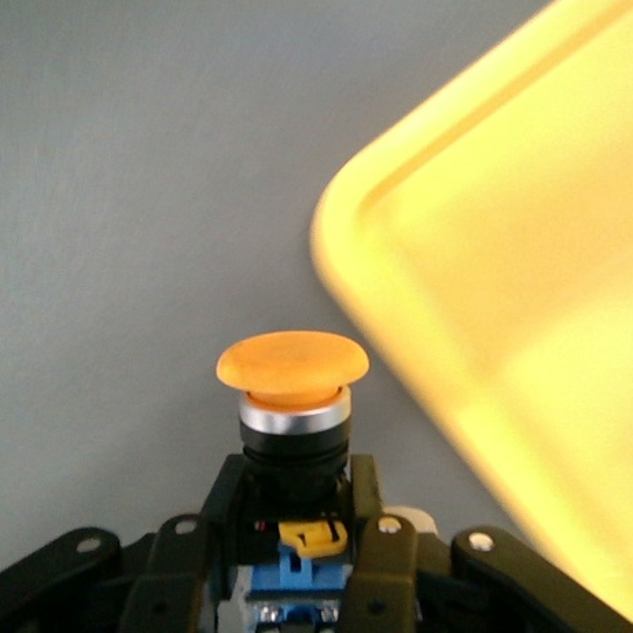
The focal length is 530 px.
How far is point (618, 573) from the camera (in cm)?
31.3
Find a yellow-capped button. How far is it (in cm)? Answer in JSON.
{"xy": [315, 540], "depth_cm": 12.8}
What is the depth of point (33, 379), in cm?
27.5
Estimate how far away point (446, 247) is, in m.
0.251
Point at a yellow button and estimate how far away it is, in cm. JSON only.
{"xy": [294, 371], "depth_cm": 13.5}
